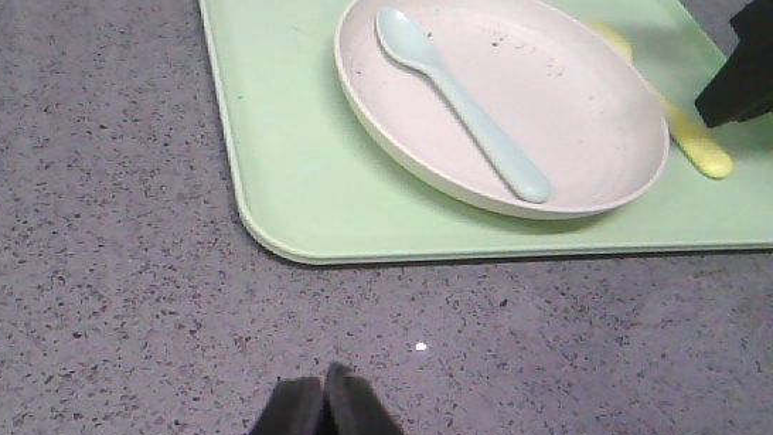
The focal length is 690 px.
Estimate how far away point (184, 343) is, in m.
0.283
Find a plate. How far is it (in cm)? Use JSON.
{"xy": [548, 78], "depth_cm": 44.8}
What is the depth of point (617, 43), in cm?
50.3
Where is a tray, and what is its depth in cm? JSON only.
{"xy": [322, 196], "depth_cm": 34.7}
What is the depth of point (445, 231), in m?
0.351
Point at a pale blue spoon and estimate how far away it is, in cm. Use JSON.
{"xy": [402, 40], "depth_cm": 42.3}
